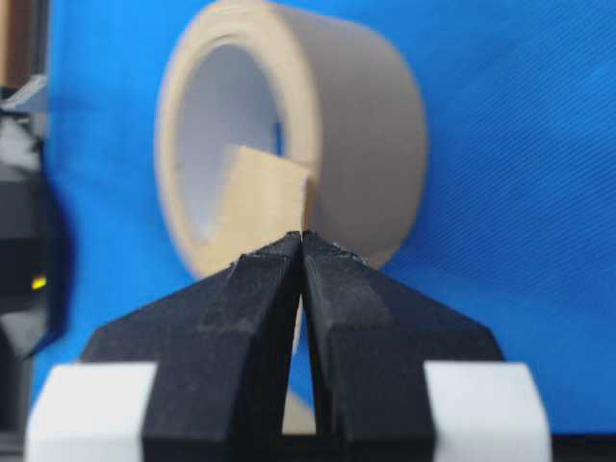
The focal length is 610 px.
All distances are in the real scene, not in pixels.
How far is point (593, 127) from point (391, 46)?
7.3 cm

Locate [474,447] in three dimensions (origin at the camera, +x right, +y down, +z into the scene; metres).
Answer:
(0.017, 0.022, 0.060)

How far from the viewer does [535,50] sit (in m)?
0.17

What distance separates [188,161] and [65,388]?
0.577 ft

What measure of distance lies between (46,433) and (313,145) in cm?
11.1

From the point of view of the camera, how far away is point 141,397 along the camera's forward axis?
64 mm

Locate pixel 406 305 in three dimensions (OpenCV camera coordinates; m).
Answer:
(0.016, 0.011, 0.087)

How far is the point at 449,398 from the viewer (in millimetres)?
64

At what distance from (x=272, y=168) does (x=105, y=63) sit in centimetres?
26.5

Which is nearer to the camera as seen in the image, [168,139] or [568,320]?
[568,320]

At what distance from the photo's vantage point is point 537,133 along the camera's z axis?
16.8cm

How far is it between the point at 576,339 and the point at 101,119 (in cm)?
33.1

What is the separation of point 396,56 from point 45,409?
6.48 inches

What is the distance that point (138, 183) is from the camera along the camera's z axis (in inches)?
14.31

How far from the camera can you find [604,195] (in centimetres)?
15.3

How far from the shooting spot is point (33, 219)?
1.593ft

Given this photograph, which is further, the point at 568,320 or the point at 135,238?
the point at 135,238

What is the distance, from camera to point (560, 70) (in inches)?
6.38

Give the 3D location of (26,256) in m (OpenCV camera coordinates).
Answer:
(-0.215, 0.024, 0.484)

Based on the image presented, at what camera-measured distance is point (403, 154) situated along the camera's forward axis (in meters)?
0.19

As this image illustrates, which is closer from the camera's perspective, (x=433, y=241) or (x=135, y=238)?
(x=433, y=241)

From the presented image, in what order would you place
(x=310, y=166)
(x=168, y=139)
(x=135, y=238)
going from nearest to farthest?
(x=310, y=166)
(x=168, y=139)
(x=135, y=238)

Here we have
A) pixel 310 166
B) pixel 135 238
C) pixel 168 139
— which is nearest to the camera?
pixel 310 166
